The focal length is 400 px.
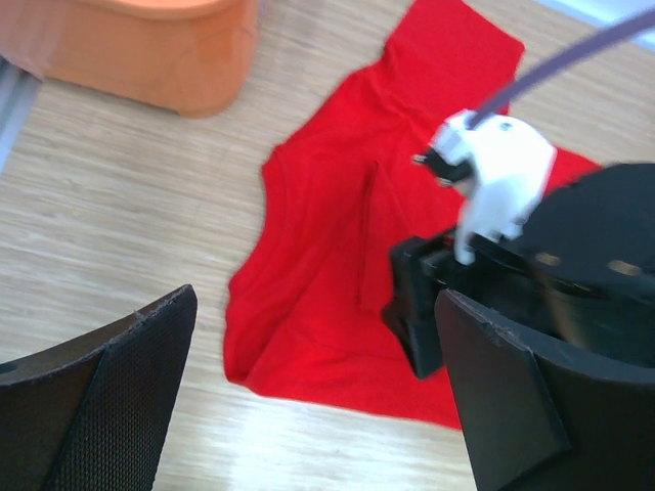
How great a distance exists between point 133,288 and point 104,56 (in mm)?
193

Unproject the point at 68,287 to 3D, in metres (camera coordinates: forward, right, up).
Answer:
(0.347, -0.227, -0.035)

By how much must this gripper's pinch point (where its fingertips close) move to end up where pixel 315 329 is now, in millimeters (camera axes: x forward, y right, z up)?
(236, -9, -60)

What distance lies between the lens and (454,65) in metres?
0.505

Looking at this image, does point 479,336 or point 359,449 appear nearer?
point 479,336

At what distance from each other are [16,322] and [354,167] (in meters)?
0.342

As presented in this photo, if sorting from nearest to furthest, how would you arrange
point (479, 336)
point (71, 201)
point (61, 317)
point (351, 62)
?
point (479, 336)
point (61, 317)
point (71, 201)
point (351, 62)

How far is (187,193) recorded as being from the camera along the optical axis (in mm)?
390

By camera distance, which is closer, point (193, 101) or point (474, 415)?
point (474, 415)

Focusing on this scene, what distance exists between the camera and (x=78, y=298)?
1.138 feet

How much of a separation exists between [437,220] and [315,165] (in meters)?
0.149

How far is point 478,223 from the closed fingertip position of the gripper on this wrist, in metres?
0.110

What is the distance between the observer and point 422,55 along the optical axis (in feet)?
1.618

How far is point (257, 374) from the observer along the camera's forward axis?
36.1 cm

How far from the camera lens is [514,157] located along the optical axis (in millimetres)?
199

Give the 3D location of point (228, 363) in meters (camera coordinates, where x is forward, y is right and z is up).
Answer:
(0.361, -0.090, -0.104)

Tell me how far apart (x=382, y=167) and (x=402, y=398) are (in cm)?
24.2

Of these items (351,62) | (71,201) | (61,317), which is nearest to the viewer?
(61,317)

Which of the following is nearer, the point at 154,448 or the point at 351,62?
the point at 154,448

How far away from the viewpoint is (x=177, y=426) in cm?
34.4

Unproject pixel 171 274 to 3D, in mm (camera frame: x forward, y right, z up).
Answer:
(370, -145, -25)

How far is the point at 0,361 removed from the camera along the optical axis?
0.323 meters

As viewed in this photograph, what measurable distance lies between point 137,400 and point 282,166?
333 millimetres

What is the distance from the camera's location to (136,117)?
0.395 metres

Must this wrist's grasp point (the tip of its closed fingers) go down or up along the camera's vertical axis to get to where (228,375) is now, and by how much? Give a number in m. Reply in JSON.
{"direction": "down", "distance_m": 0.097}

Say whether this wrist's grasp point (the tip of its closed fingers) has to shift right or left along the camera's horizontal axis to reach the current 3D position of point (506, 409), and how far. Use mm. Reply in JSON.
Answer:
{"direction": "right", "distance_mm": 46}

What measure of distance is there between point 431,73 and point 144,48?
336mm
